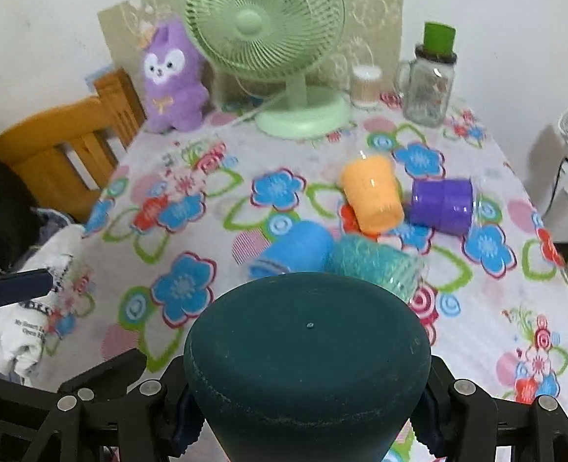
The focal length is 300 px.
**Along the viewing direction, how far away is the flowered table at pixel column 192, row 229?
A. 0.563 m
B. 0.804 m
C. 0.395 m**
C

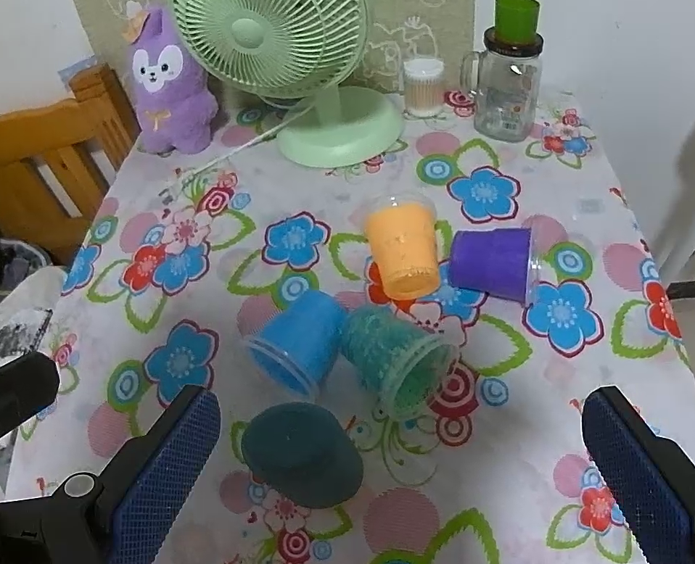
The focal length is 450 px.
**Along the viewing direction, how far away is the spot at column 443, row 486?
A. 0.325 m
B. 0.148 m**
A

